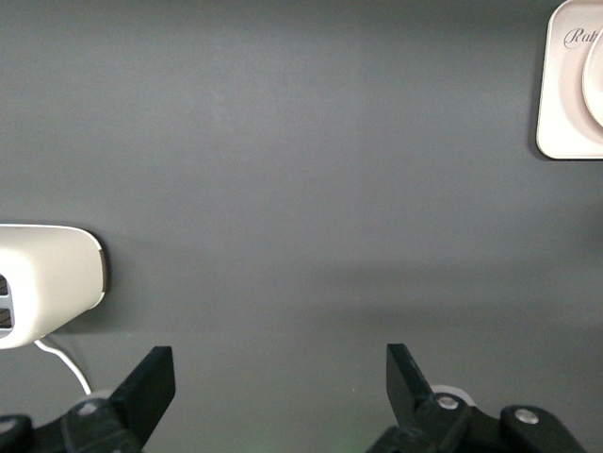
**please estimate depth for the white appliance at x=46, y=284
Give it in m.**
0.446

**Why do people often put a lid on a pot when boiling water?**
A lid keeps the heat in, so the water boils faster.

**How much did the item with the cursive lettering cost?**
Can't tell from the photo

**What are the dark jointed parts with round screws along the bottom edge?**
Gripper fingers

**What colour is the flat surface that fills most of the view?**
Grey

